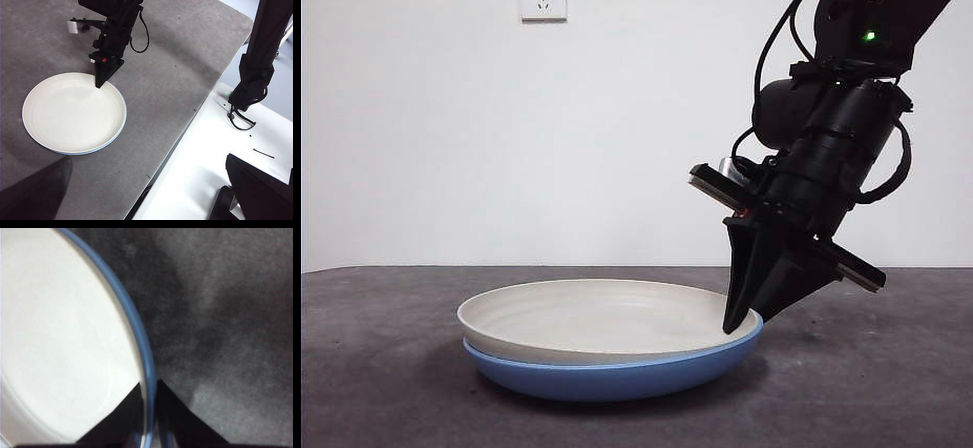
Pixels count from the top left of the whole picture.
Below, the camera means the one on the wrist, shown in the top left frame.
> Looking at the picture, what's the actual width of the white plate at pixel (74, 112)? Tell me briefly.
It's about 8.4 in across.
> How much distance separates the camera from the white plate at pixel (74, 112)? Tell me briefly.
It's about 18.4 in away.
